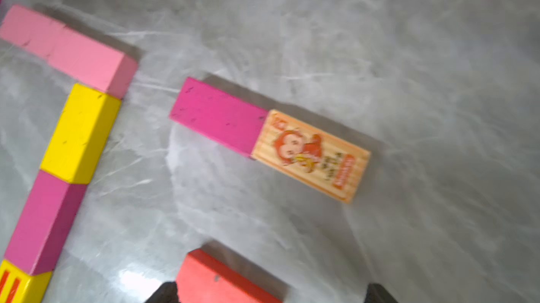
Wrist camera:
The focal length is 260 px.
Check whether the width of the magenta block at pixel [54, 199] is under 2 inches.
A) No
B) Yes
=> B
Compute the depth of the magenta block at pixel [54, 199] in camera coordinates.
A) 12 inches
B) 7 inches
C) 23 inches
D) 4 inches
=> B
